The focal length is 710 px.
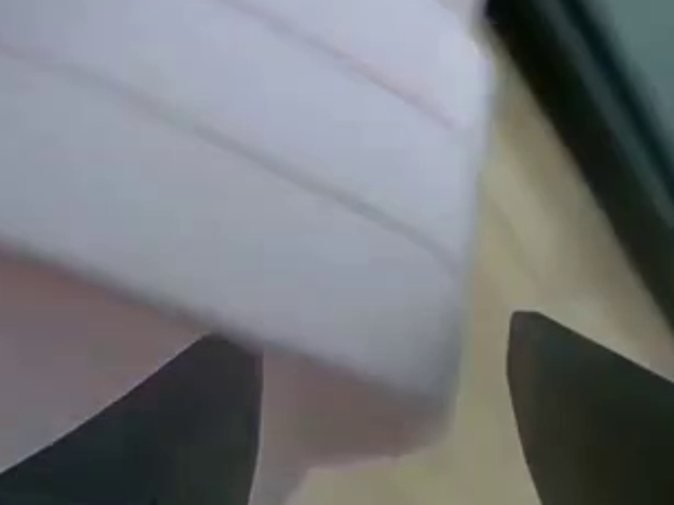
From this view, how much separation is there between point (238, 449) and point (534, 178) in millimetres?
144

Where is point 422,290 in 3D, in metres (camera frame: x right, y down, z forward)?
(0.014, 0.006, 0.115)

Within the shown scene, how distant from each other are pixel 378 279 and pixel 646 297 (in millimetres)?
148

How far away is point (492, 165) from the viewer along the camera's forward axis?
19.7 cm

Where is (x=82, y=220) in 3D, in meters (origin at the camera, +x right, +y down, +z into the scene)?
(-0.034, -0.004, 0.095)

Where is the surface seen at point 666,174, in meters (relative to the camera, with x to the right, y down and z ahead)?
(0.095, -0.023, 0.205)

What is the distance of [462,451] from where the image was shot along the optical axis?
191 millimetres

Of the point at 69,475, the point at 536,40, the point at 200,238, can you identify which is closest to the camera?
the point at 69,475

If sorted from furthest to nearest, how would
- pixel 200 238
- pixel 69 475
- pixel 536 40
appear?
pixel 536 40
pixel 200 238
pixel 69 475

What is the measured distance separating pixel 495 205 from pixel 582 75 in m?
0.04

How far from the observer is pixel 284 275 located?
0.343ft

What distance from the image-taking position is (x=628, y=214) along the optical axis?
21.1cm

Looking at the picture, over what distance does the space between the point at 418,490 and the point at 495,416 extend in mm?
30

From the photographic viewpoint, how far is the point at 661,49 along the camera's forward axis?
22.1 centimetres

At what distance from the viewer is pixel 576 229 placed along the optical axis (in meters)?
0.21

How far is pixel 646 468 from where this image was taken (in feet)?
0.23

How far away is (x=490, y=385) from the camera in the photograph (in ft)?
0.64

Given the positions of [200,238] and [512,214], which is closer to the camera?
[200,238]

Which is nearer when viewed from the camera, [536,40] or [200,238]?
[200,238]

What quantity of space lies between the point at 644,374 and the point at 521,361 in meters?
0.02

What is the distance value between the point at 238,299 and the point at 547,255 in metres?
0.13

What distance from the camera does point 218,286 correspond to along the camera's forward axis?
0.330ft
